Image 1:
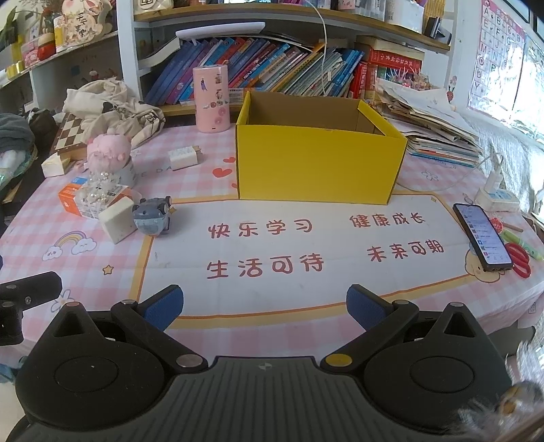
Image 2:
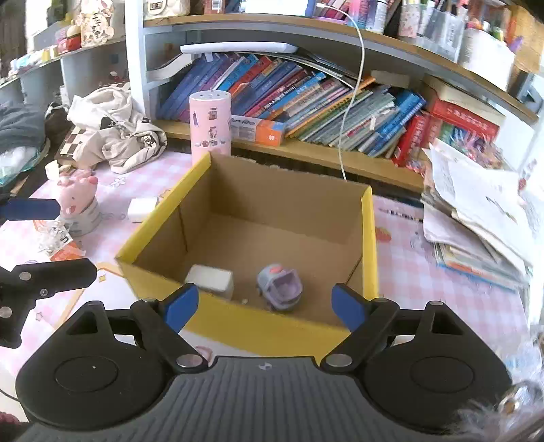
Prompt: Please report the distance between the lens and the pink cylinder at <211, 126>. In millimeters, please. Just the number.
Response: 443

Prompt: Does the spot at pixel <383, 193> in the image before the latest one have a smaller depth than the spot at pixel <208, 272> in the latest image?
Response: No.

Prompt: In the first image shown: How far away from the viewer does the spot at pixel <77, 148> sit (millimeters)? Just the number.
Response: 463

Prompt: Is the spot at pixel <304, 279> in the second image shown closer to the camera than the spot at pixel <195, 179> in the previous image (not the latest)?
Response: Yes.

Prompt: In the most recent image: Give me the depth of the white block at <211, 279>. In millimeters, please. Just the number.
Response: 287

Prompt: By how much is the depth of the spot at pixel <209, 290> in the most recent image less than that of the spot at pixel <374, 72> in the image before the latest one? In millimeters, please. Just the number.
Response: 362

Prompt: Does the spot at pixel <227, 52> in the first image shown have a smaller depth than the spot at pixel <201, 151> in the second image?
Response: No.

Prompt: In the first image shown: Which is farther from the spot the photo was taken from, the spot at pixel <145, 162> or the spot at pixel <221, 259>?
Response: spot at pixel <145, 162>

